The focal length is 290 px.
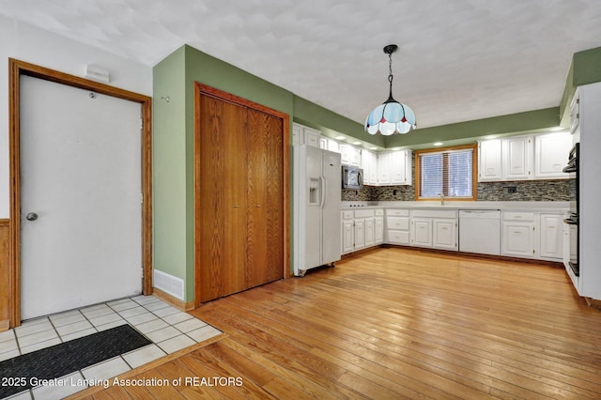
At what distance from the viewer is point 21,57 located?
7.85 ft

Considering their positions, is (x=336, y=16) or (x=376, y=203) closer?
(x=336, y=16)

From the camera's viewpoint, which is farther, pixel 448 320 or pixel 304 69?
pixel 304 69

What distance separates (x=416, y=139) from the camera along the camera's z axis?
596cm

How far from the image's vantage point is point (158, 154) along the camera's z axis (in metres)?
3.09

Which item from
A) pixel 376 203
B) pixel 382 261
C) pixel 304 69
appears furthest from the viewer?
pixel 376 203

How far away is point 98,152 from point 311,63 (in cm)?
238

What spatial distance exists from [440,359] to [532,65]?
3291 millimetres

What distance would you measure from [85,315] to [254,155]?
225 centimetres

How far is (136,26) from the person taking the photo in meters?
2.49

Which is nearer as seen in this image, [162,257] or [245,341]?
[245,341]

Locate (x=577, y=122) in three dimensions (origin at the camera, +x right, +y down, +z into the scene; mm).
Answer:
(2855, -800, 2980)

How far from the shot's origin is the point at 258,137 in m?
3.50

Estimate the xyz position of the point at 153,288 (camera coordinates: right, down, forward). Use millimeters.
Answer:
(-1610, 972, 3164)

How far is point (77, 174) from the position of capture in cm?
273

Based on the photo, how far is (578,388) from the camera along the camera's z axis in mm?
1569

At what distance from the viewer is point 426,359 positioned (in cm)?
186

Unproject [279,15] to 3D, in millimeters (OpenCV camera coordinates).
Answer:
(-173, -1507, 2357)

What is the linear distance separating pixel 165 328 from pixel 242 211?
1399 mm

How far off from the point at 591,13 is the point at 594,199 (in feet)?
5.28

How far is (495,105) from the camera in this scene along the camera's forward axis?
446cm

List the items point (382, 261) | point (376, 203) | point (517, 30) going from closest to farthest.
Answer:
1. point (517, 30)
2. point (382, 261)
3. point (376, 203)

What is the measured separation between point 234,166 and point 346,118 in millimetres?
2722
